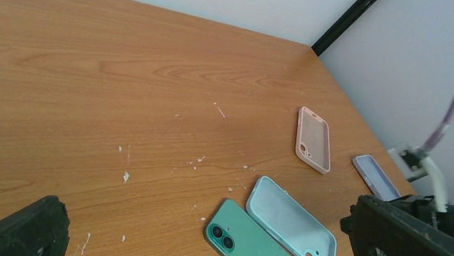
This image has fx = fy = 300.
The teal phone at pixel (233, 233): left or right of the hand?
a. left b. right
b
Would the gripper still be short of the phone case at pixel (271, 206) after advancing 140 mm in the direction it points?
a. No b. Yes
b
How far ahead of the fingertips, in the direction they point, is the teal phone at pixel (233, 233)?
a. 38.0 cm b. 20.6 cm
b
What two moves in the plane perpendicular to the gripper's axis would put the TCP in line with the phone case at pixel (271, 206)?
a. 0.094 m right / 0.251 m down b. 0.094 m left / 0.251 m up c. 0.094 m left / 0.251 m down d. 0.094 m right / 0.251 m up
a
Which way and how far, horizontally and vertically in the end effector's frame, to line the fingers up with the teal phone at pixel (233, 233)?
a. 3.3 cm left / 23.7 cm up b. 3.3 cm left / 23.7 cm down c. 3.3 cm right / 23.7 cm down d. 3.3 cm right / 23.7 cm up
c
